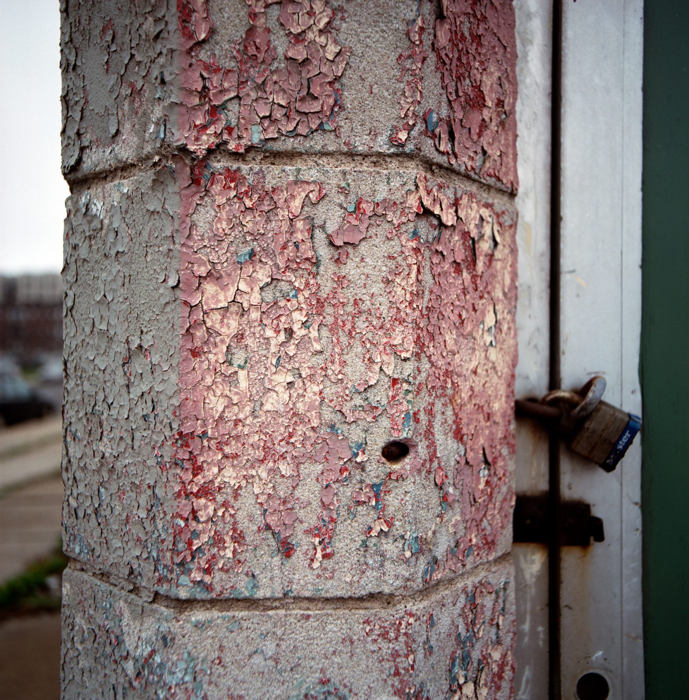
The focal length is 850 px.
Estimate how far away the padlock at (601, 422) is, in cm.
46.9
